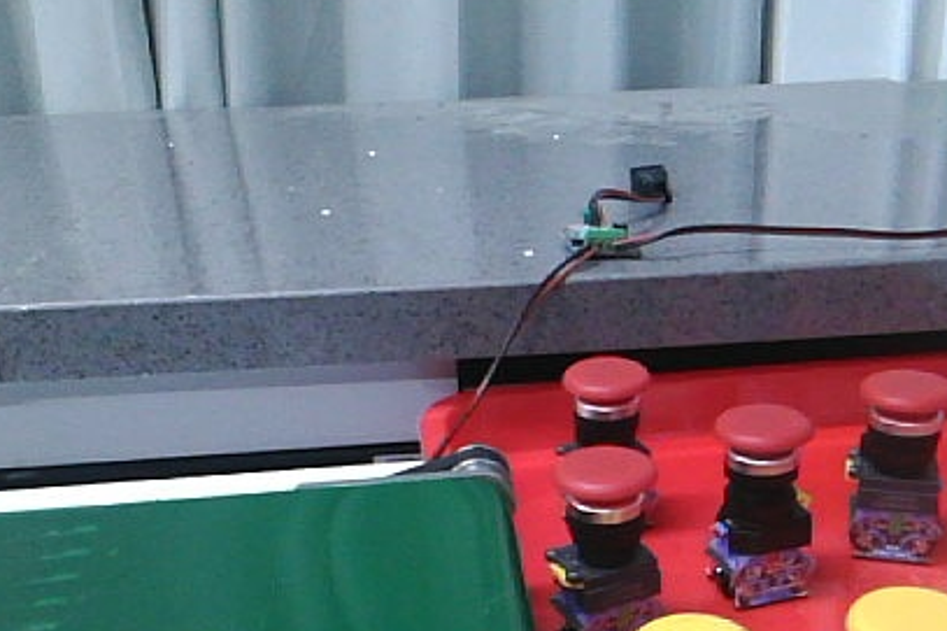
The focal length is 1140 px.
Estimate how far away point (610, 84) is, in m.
1.183
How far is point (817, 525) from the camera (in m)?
0.518
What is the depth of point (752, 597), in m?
0.458
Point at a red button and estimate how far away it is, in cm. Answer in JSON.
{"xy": [764, 431], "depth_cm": 43.4}
